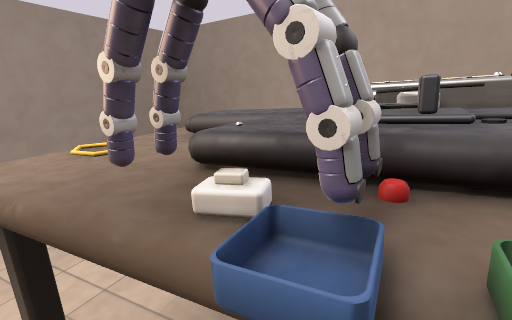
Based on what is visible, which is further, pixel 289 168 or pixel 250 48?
pixel 250 48

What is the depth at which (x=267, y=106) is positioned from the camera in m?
6.54

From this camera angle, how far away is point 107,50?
24.4 cm

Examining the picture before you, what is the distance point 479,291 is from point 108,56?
31.3 centimetres

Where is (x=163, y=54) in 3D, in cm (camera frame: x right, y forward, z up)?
(-9.6, 29.0, 11.0)

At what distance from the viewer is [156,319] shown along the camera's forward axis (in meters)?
1.16

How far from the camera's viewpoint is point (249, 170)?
1.347 feet

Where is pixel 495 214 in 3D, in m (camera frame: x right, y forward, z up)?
(0.201, 0.234, -0.046)

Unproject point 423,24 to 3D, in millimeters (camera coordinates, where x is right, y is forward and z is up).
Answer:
(2882, 4789, 2331)

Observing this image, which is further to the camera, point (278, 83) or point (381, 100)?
point (278, 83)

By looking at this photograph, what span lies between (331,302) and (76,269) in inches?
72.25

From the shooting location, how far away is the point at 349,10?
17.290 feet

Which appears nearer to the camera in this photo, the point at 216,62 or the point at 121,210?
the point at 121,210

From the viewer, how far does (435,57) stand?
4.82m

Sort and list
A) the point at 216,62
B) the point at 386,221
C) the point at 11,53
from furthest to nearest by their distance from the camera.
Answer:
the point at 216,62 > the point at 11,53 > the point at 386,221

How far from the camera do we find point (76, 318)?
1186mm

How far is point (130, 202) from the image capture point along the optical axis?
31.0 cm

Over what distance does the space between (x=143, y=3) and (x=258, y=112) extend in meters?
0.46

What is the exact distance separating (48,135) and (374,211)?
247.30 inches

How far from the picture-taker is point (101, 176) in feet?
1.39

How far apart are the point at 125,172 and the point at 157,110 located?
0.564ft

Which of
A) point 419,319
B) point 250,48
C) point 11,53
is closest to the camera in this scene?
point 419,319

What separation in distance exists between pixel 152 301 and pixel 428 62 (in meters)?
5.55
